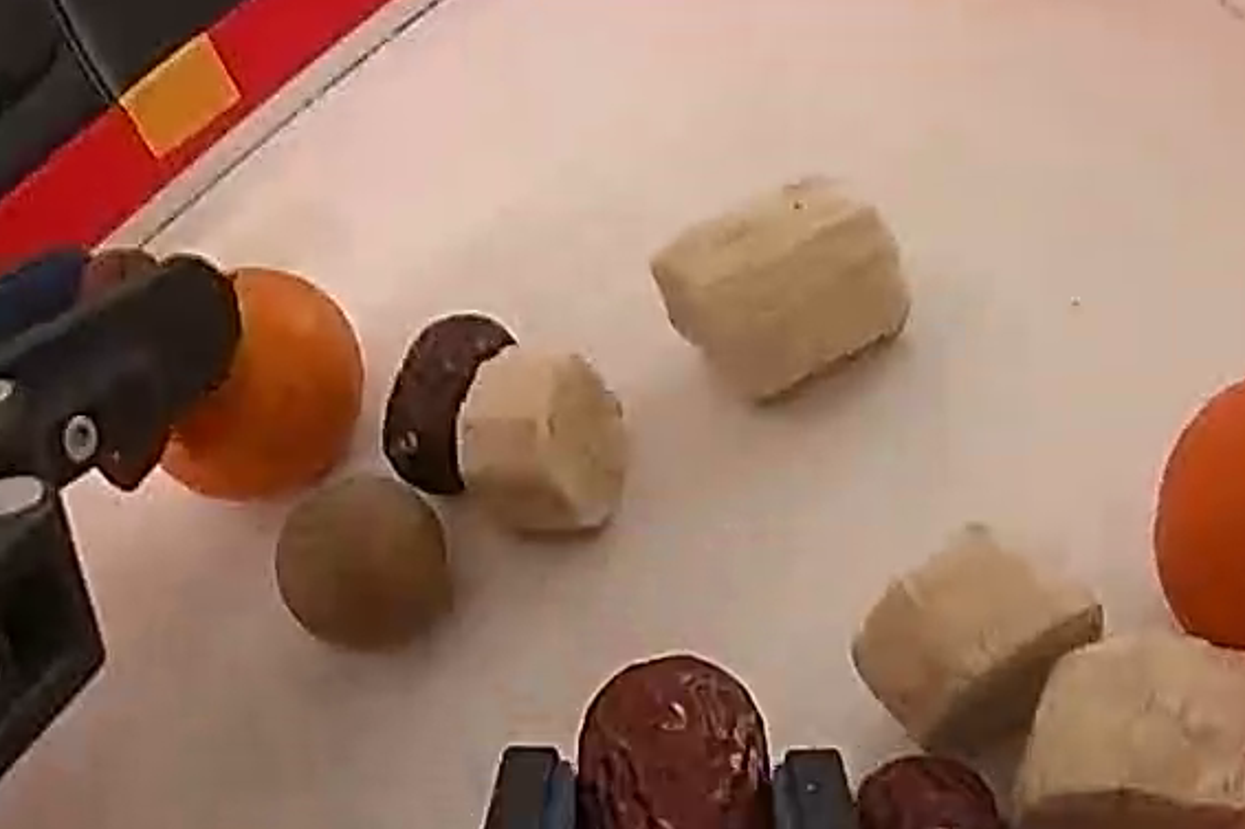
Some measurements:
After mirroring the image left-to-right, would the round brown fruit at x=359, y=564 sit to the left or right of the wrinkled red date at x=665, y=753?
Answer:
right
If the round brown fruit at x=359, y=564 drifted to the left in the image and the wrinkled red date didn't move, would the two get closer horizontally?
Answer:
no
